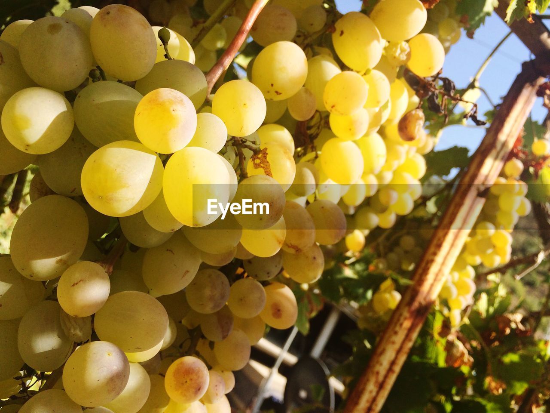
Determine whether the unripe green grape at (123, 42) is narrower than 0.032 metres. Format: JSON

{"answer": true}

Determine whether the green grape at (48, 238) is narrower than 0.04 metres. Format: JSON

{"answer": true}

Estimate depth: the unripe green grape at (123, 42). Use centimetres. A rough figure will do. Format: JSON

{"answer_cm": 14}

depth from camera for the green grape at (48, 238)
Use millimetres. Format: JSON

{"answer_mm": 138}

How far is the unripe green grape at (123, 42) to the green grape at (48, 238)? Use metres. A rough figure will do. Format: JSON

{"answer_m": 0.05}

